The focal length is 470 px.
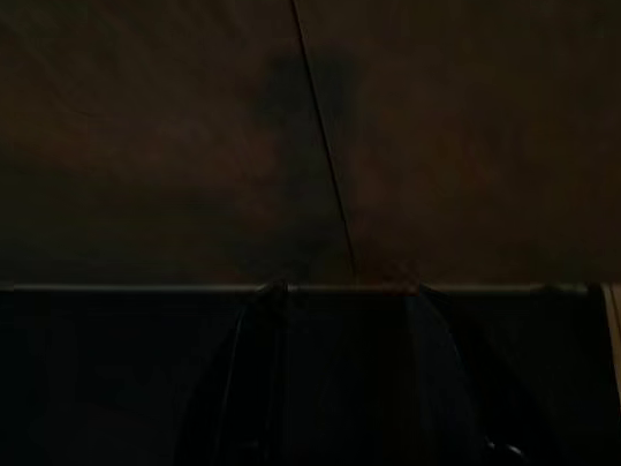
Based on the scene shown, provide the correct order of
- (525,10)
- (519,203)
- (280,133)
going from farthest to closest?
(519,203) > (280,133) > (525,10)

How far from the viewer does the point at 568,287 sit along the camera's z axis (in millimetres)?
703

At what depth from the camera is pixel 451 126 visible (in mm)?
323

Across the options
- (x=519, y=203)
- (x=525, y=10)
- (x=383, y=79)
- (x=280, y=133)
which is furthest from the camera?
(x=519, y=203)

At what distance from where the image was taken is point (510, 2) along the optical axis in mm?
225

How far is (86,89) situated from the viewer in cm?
30.0

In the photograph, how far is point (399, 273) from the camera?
0.662 m

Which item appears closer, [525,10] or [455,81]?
[525,10]

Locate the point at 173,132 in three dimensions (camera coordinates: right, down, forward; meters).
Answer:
(-0.102, -0.075, 0.345)

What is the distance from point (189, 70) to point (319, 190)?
6.88 inches

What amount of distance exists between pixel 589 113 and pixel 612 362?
51.3 centimetres

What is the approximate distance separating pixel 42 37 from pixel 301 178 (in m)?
0.212

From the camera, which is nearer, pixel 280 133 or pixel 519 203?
pixel 280 133

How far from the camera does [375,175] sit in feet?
1.292

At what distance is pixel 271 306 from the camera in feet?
0.317

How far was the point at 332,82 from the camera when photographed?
0.932 ft

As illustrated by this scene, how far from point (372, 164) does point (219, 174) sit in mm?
133

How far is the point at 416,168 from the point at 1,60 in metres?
0.295

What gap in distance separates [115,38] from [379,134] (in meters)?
0.180

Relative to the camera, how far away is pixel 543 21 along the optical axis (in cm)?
23.5

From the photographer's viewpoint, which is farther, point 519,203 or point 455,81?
point 519,203

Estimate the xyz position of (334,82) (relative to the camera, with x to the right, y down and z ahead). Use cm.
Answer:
(1.4, -9.2, 28.4)

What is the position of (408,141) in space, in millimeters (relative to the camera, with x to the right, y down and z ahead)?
(72, -68, 343)
